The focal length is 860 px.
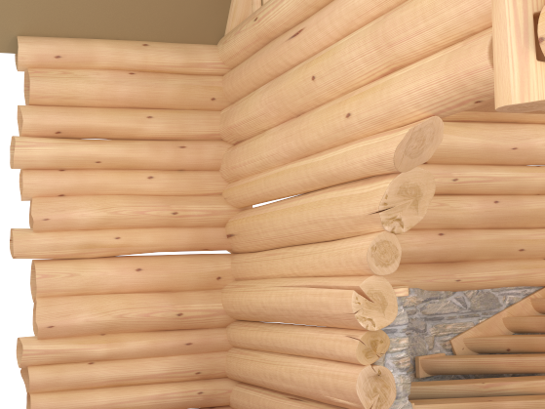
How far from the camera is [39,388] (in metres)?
9.05

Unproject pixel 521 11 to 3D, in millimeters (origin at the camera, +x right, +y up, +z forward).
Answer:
(1452, 1125, 5243)

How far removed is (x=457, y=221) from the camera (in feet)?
29.8

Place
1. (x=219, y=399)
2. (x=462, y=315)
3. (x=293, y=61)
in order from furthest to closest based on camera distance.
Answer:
1. (x=219, y=399)
2. (x=462, y=315)
3. (x=293, y=61)

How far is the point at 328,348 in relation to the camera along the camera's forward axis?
7582 mm

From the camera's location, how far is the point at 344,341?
734 centimetres

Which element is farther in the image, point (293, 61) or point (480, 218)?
point (480, 218)

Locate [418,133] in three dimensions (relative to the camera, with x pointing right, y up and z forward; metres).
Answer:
(1.07, 0.52, 6.47)

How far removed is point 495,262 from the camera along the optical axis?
9.30m

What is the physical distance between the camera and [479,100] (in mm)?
5898

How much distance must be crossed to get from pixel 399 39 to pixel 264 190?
2.86 m

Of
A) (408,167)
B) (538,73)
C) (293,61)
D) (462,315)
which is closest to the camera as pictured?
(538,73)

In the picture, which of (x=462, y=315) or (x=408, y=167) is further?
(x=462, y=315)

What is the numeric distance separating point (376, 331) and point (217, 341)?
121 inches

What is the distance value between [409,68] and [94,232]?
4.41 meters

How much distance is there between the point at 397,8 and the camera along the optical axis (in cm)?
662

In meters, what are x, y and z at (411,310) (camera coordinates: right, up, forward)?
(1.41, -1.08, 8.80)

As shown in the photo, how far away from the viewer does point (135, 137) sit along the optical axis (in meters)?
9.73

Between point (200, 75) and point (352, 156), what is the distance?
3457 millimetres

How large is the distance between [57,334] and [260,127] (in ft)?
10.2

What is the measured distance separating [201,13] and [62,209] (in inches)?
108

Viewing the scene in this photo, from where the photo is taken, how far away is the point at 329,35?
25.5 feet

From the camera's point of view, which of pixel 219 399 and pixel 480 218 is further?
pixel 219 399
